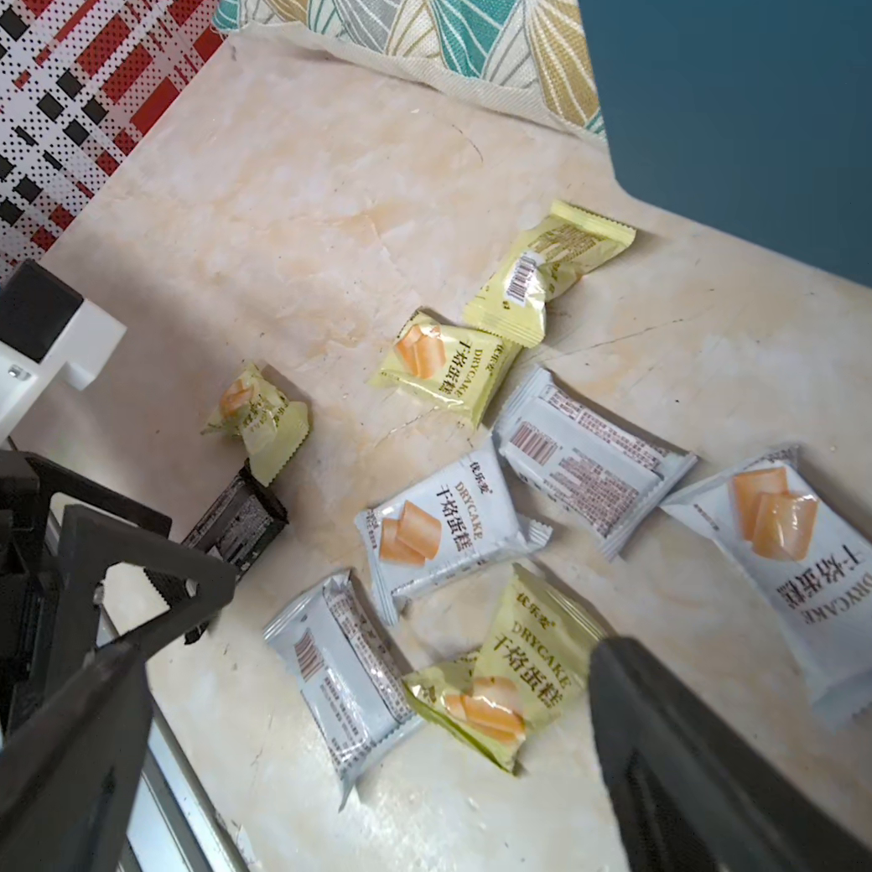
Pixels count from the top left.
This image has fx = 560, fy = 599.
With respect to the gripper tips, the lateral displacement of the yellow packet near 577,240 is 11 cm to the right.
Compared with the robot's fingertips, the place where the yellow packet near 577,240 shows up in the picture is higher.
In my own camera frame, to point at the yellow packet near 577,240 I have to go up.
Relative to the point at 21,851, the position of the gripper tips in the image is higher.
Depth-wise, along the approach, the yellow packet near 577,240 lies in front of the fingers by 22 cm.
